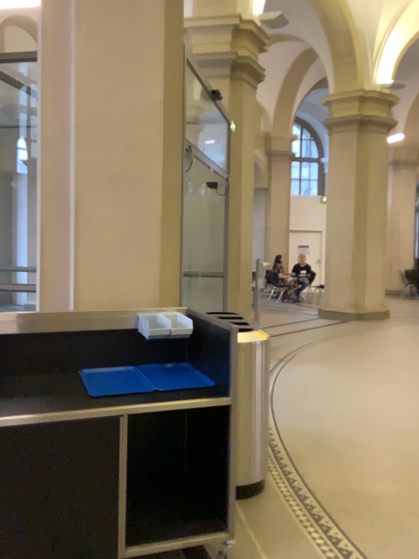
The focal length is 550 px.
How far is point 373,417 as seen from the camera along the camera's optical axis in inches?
194

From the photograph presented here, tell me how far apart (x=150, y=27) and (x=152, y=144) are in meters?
0.73

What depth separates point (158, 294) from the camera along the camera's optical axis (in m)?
3.50

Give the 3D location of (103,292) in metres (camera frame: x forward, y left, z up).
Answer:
(3.24, 0.63, -0.08)

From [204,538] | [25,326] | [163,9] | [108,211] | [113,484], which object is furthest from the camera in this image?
[163,9]

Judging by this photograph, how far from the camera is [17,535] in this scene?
7.77 feet

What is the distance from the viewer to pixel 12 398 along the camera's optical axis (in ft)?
8.81

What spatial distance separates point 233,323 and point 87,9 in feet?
6.92

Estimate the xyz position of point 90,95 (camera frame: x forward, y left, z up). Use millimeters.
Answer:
(3141, 694, 1075)

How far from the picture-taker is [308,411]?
5055mm

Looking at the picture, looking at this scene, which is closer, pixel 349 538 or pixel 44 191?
pixel 349 538

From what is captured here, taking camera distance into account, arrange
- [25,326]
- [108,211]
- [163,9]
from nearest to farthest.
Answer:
1. [25,326]
2. [108,211]
3. [163,9]

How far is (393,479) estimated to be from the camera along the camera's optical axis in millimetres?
3760

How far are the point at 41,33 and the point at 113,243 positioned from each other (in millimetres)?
1364

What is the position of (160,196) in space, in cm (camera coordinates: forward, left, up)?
(346, 31, 53)

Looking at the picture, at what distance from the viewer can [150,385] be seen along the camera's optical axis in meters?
2.80

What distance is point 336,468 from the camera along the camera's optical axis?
3904mm

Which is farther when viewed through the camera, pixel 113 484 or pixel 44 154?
pixel 44 154

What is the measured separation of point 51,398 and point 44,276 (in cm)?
97

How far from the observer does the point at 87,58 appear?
3.12 metres

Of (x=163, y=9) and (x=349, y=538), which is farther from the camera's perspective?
(x=163, y=9)

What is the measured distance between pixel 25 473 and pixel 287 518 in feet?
5.24

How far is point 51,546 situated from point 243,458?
4.44 feet
